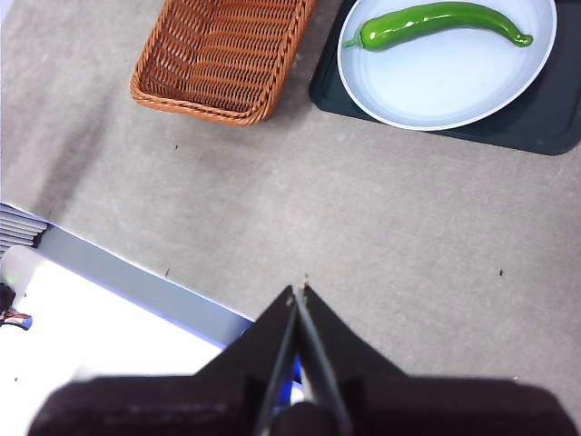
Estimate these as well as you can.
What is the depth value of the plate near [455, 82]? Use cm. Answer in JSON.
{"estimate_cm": 41}

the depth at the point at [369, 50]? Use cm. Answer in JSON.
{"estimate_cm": 44}

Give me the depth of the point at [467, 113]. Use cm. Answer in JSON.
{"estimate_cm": 39}

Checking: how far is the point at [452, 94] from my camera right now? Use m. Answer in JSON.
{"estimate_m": 0.40}

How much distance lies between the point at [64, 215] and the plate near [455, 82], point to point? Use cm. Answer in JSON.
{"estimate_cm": 51}

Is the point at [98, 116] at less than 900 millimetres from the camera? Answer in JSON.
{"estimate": true}

